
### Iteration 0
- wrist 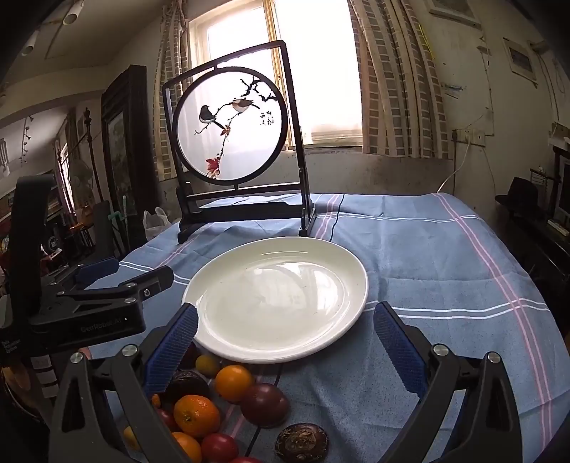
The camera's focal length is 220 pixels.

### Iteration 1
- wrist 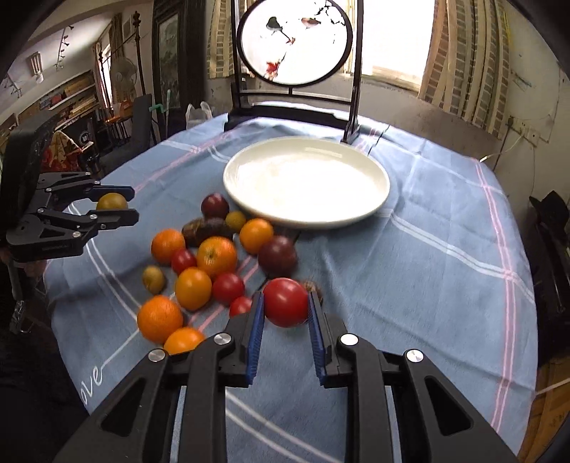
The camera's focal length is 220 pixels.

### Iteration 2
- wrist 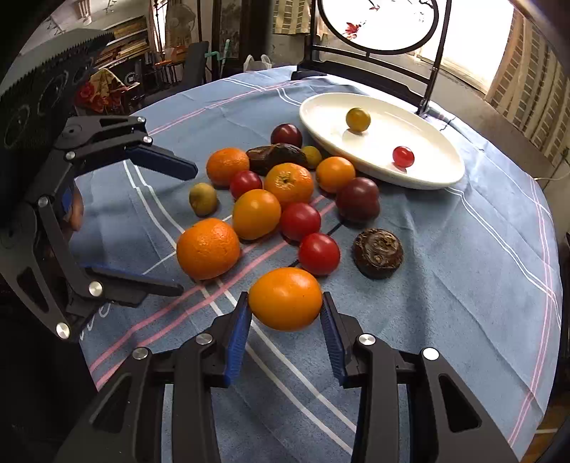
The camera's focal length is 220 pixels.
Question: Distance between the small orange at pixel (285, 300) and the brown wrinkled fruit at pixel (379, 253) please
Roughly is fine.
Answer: about 9 centimetres

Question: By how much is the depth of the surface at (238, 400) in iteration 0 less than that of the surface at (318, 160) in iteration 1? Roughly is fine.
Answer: 23 centimetres

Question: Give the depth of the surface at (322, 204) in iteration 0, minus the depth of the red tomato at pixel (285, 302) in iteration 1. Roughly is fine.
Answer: 51 centimetres

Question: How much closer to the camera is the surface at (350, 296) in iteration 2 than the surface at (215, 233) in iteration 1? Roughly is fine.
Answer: 8 centimetres

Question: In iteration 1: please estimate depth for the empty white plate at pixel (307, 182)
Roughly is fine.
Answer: about 34 centimetres

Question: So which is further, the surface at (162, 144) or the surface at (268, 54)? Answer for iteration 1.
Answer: the surface at (162, 144)

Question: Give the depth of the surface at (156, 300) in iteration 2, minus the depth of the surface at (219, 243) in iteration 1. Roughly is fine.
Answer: -8 centimetres

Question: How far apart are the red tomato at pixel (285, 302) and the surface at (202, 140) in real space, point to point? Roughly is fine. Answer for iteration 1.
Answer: about 54 centimetres

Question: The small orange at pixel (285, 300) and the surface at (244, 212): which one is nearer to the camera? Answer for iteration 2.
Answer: the small orange at pixel (285, 300)

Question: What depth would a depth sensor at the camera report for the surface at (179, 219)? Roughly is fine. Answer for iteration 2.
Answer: about 19 centimetres

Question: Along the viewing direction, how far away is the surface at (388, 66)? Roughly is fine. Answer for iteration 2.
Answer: about 35 centimetres

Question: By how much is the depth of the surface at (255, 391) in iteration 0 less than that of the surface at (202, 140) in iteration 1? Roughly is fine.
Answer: 35 centimetres

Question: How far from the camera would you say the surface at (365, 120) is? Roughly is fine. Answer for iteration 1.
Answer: about 59 centimetres

